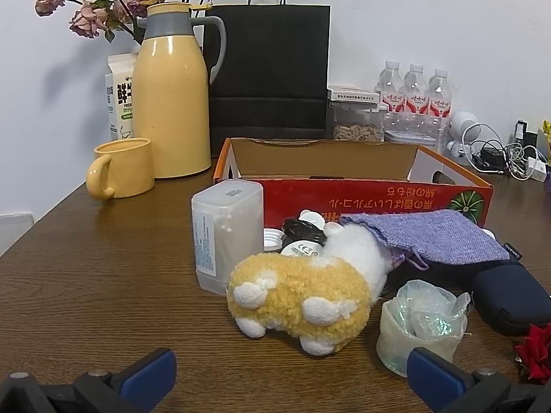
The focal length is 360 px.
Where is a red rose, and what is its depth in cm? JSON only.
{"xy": [533, 350], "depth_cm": 22.0}
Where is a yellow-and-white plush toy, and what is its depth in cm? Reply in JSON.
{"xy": [320, 299], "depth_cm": 22.0}
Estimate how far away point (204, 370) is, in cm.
23.2
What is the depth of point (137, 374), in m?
0.108
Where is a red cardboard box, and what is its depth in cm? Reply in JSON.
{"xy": [390, 165], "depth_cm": 59.7}
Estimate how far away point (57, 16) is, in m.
0.611
